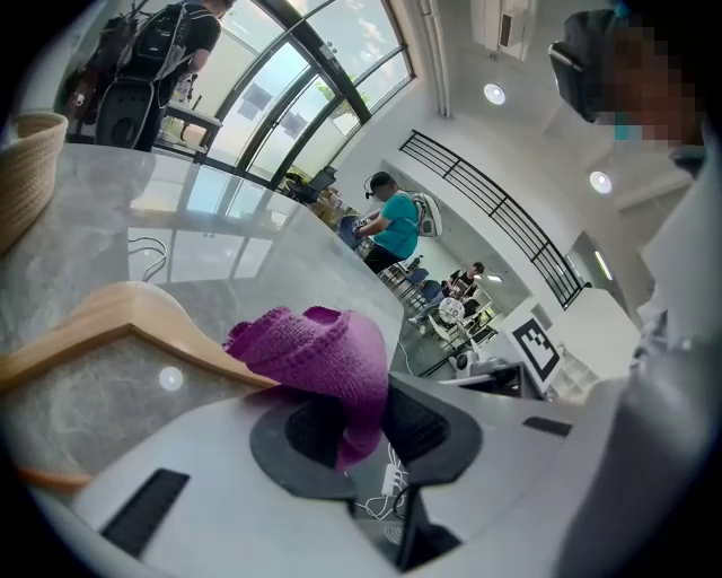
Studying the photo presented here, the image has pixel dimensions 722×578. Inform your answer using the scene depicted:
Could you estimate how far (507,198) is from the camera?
3199 millimetres

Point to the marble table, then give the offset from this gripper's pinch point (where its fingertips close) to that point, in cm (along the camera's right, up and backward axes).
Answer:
[226,225], offset (-24.3, 16.5, -13.4)

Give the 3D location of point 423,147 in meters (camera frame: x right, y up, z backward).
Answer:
(1.800, 4.033, -3.861)

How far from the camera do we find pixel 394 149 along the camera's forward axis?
409.3 centimetres

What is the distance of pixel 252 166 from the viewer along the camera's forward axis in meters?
2.486

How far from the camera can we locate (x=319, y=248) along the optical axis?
465mm

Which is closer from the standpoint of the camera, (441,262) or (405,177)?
(405,177)

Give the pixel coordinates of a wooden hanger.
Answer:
(112, 314)

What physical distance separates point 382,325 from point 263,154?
381.2 cm

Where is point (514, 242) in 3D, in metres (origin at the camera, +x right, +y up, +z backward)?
(3.797, 1.149, -3.261)

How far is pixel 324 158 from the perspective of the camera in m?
3.433

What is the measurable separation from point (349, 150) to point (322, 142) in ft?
2.193

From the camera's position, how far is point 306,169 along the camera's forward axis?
3372mm

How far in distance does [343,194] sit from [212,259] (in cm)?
492.7

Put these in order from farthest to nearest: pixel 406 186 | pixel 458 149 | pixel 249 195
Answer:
pixel 406 186
pixel 458 149
pixel 249 195

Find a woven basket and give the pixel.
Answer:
[28,169]

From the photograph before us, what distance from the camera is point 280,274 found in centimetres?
26.5

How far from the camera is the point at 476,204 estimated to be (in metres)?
3.515

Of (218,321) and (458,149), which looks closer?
(218,321)

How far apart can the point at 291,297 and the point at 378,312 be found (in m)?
0.242
